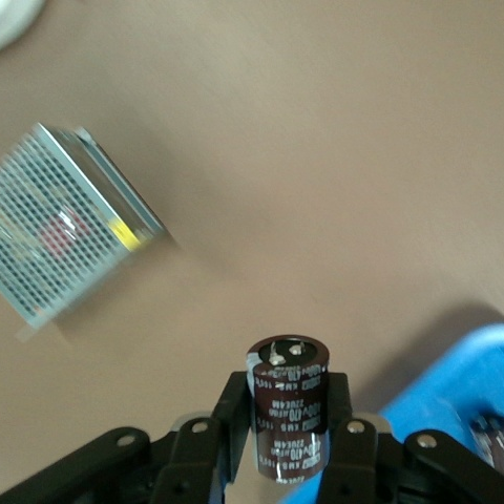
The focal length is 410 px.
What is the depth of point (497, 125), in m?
0.29
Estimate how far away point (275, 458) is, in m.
0.14
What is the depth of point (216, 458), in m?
0.10
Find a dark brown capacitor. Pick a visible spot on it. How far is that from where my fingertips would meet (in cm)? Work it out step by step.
Where the fingertips would meet: pixel (287, 410), depth ≈ 16.4 cm
Dark brown capacitor: pixel (289, 368), depth ≈ 13.8 cm
Ahead = object depth - fingertip depth = 13.8 - 16.4 = -2.6 cm
Right of the fingertips ≈ 0.2 cm
Down from the fingertips ≈ -2.5 cm
Total distance = sqrt(ahead^2 + right^2 + down^2) = sqrt((-2.6)^2 + 0.2^2 + (-2.5)^2) = 3.6 cm
